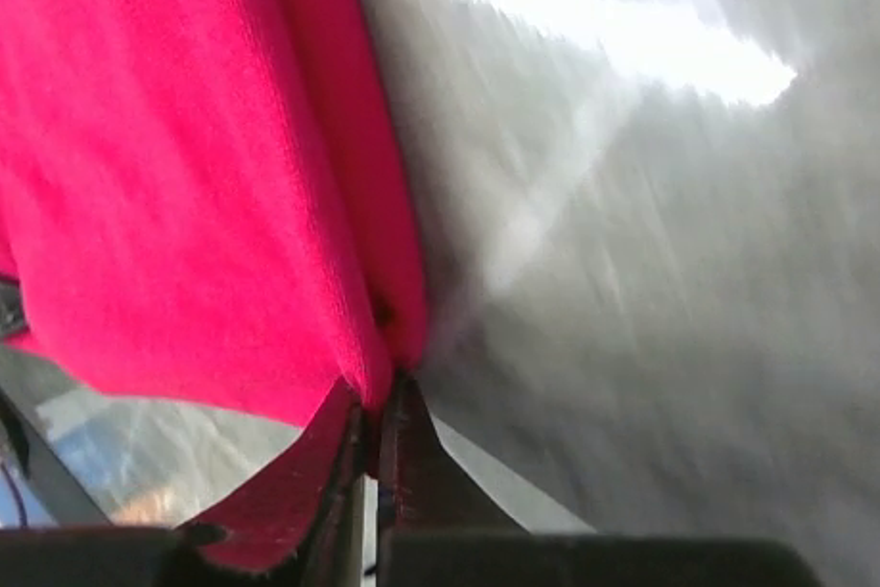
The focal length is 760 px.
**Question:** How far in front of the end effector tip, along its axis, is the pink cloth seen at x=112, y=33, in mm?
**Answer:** approximately 53 millimeters

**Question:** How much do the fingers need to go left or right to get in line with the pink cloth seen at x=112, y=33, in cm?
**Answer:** left 5.3 centimeters

